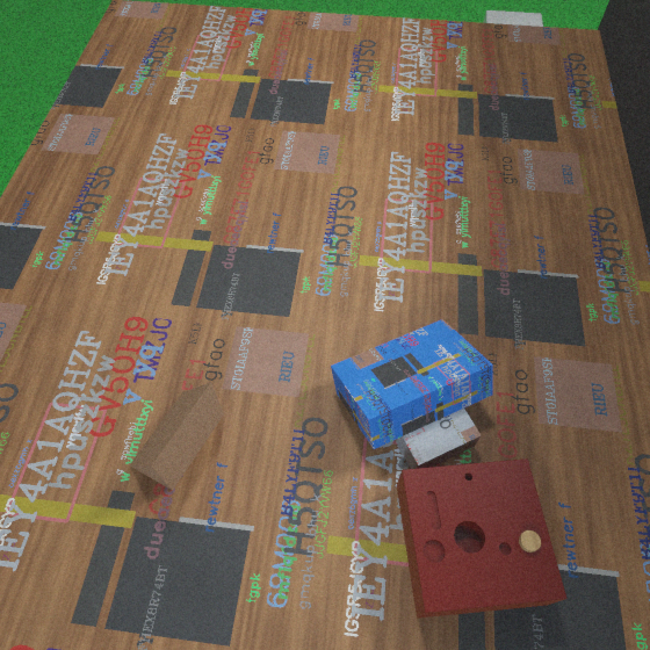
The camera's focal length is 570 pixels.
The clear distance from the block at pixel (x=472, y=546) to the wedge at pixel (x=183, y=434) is 19.8 cm.
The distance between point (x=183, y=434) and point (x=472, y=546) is 28.7 cm.
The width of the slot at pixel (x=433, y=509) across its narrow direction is 0.9 cm.
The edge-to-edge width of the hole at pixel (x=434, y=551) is 1.9 cm.
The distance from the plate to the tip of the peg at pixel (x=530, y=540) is 0.6 cm.
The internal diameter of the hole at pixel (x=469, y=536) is 2.7 cm.
